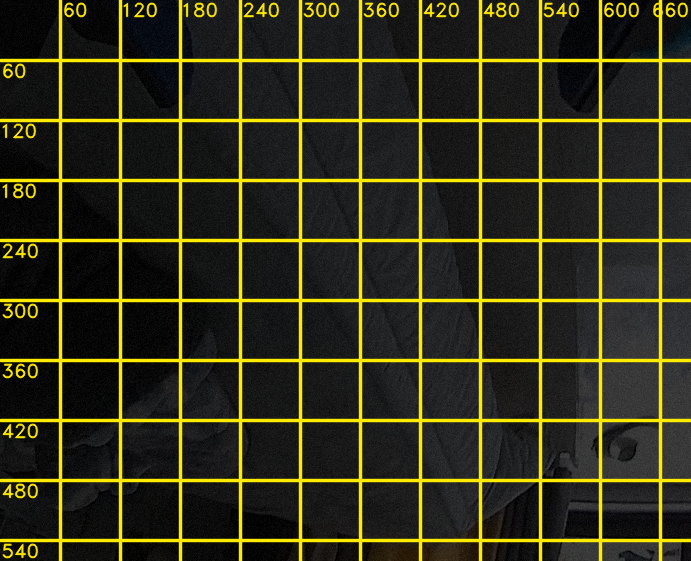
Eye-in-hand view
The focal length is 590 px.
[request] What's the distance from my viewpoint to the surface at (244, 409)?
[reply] 67.5 centimetres
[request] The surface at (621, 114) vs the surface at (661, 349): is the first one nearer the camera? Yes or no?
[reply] yes
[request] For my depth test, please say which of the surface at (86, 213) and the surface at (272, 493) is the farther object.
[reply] the surface at (272, 493)
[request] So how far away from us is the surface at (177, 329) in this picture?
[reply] 44.2 centimetres
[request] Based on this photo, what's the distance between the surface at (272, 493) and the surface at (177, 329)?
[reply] 67.0 centimetres
